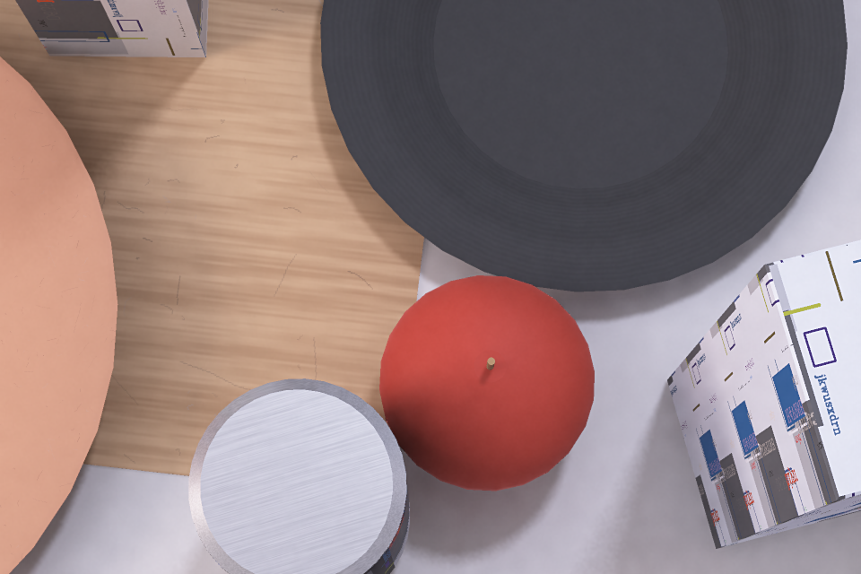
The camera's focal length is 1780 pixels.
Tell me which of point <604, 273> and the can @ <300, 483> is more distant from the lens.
Point <604, 273>.
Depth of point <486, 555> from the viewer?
~25.7 inches.
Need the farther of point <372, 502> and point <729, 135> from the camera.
Point <729, 135>.
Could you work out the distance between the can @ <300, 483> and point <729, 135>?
~9.4 inches.
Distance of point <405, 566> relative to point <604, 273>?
~5.1 inches.
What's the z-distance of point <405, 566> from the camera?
~25.6 inches.
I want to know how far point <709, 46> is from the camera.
~27.1 inches.
